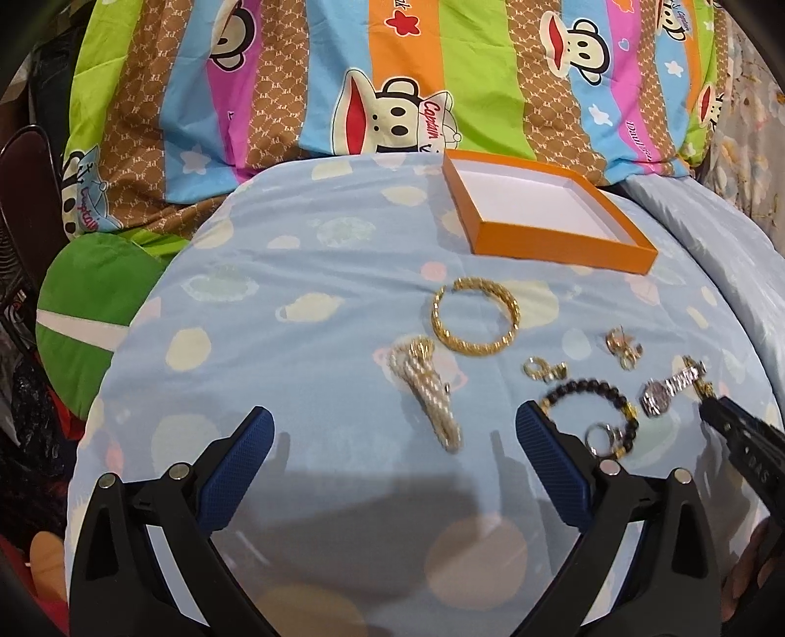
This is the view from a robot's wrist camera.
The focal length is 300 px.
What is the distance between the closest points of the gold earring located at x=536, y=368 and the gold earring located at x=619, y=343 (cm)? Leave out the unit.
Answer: 5
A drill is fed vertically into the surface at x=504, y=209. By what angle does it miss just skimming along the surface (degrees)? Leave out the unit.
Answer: 89
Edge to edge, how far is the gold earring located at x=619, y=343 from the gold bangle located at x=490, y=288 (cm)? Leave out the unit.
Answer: 7
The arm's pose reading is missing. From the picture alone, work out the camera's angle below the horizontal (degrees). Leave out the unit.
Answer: 49
